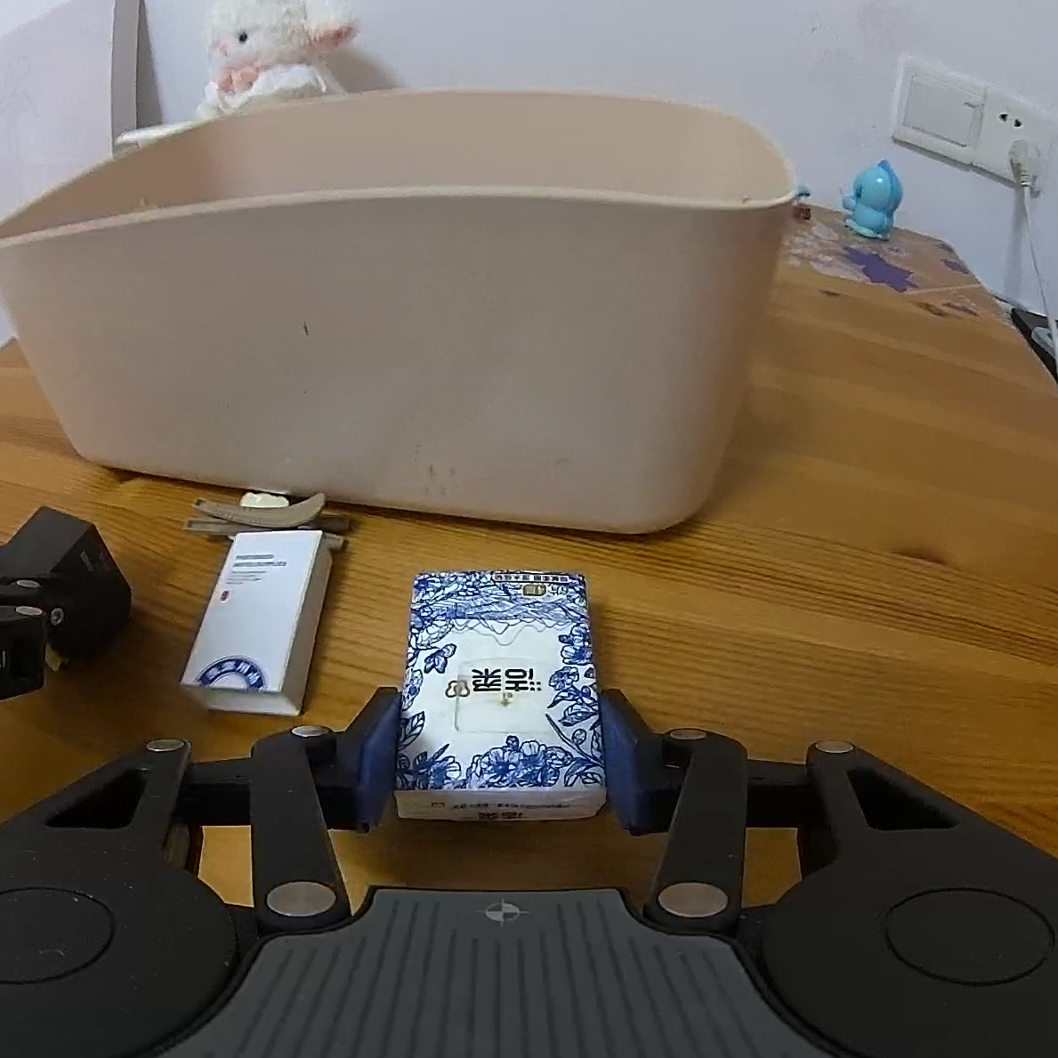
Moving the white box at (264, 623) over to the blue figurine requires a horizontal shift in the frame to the right.
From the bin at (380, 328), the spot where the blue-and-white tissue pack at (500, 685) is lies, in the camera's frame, 31 mm to the right, 85 mm down and 25 mm back.
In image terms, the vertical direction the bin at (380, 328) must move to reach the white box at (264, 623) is down.
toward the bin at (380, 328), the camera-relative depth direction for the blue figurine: closer
